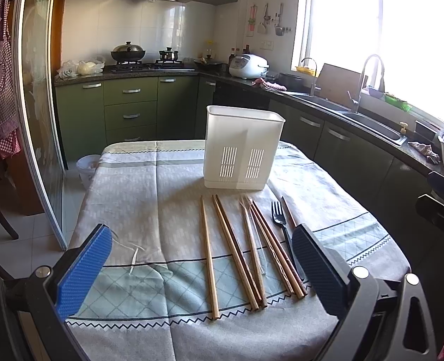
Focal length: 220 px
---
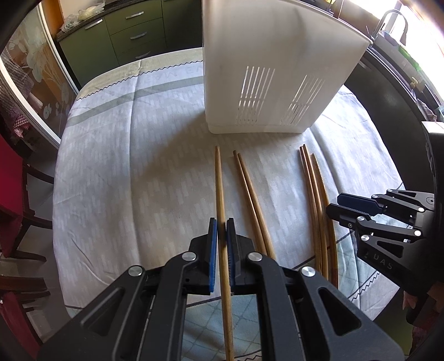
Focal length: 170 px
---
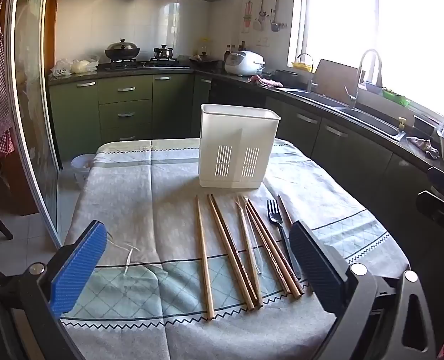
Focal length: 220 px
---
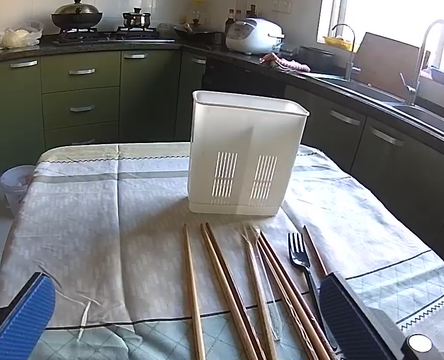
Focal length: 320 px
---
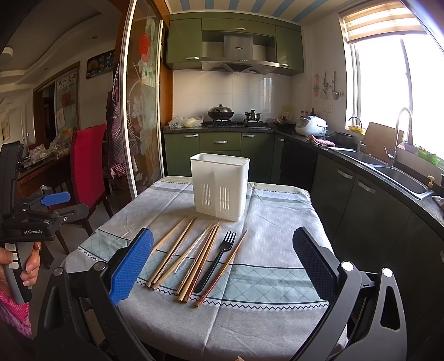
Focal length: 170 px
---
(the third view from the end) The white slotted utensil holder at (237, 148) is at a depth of 40.7 cm.
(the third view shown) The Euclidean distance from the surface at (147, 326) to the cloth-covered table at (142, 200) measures 24.0 cm.
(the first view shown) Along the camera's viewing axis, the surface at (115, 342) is 17.2 cm out.
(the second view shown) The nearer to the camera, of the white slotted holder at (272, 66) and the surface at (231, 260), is the surface at (231, 260).
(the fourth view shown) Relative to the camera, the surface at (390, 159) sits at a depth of 95.9 cm.
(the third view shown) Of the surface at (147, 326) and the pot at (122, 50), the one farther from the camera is the pot at (122, 50).
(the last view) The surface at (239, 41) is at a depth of 159.5 cm.
